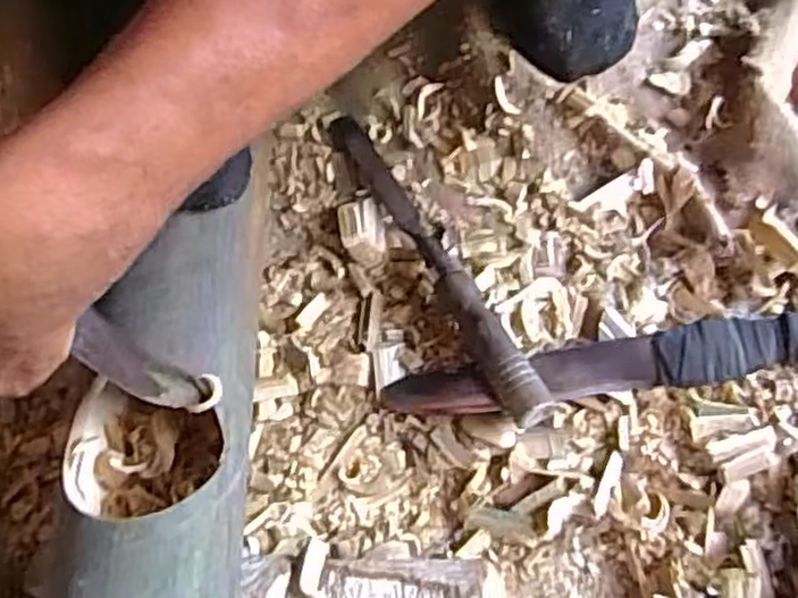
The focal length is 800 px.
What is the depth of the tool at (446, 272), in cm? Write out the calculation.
Edge pixels: (345, 114), (539, 426)
True size across the view ≈ 22.3 cm
Apparent size = √((539 - 345)² + (426 - 114)²) = 367 px
Depth = focal length × true size / apparent size = 800 × 22.3 / 367 = 48.6 cm
